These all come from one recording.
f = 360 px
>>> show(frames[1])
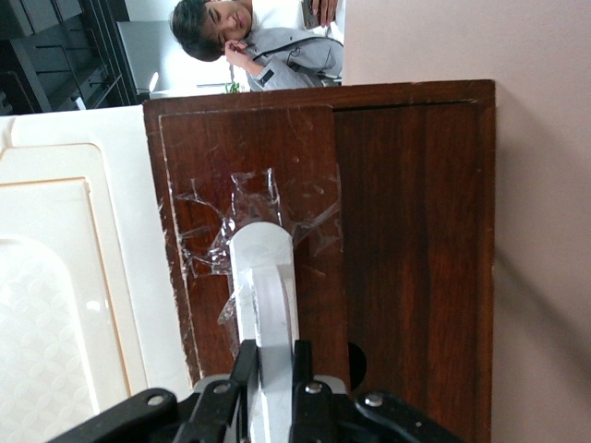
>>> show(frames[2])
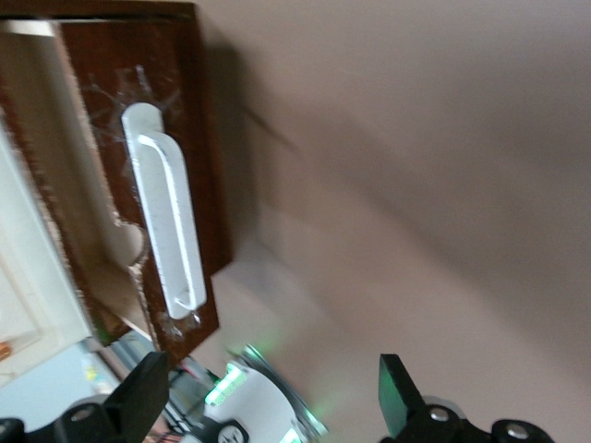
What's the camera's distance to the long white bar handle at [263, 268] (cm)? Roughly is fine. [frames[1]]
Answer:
17 cm
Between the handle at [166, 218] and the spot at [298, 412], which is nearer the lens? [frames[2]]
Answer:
the handle at [166, 218]
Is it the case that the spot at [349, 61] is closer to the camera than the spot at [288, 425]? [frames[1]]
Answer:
no
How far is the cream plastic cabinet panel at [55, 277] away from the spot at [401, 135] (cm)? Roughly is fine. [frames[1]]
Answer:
23 cm
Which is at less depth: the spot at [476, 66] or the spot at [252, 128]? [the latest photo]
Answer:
the spot at [476, 66]
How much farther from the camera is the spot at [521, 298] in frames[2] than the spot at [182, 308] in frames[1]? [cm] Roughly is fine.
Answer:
13 cm
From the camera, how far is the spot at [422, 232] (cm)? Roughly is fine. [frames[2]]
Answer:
34 cm
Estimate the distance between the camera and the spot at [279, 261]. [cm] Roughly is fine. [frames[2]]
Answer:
50 cm
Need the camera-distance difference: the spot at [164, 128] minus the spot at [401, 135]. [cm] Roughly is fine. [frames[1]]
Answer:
-6 cm
